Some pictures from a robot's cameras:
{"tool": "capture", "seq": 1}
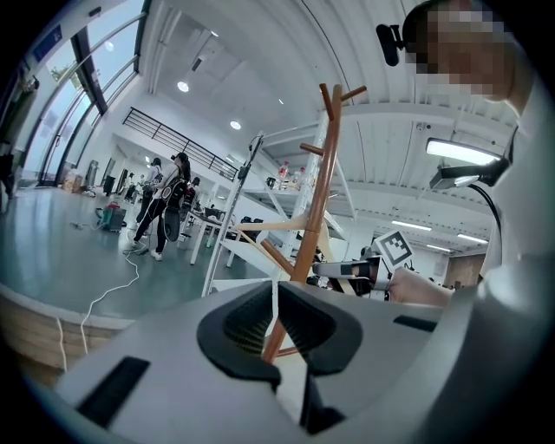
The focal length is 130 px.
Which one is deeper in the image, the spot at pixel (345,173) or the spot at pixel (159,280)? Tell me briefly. The spot at pixel (345,173) is farther.
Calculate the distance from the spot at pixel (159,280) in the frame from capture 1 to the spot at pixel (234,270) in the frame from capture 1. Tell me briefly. About 52.9 in.
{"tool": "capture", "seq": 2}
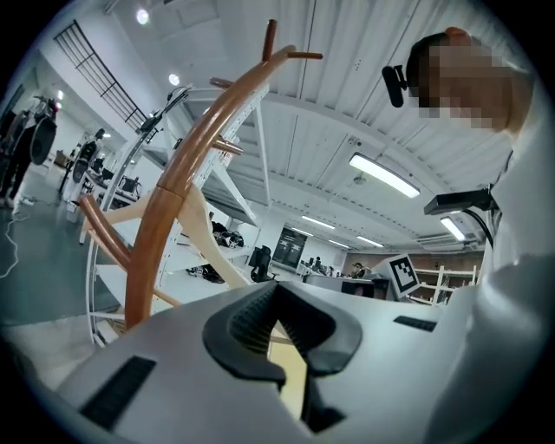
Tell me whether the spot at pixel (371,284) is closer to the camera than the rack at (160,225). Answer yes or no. No.
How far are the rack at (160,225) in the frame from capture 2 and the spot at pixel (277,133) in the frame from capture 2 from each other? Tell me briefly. Estimated: 95.3 in.
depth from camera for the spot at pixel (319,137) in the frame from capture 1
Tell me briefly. Roughly 25.2 in from the viewpoint.
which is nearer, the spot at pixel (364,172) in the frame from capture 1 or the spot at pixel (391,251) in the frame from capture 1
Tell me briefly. The spot at pixel (391,251) in the frame from capture 1 is nearer.
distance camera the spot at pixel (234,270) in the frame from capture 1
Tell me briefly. 90.8 in.
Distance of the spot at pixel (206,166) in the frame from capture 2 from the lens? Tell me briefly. It's about 16.8 in away.
